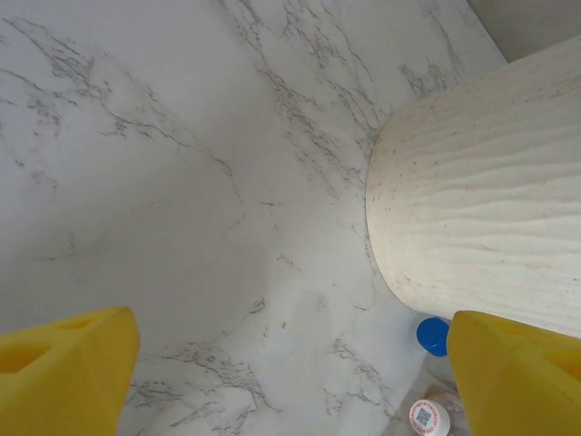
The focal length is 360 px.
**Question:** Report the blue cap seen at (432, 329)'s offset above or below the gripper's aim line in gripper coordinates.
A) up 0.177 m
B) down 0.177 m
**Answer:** B

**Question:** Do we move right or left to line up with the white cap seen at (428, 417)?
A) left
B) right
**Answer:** B

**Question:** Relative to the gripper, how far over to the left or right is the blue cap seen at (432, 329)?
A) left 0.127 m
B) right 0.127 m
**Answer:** B

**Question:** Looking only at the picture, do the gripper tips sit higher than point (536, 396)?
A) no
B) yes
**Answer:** B

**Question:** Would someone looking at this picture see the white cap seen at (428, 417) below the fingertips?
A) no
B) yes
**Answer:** B

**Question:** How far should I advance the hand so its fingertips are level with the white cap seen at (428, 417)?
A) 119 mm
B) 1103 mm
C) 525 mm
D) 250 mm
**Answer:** A

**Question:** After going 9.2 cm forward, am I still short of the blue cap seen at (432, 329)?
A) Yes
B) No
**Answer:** A

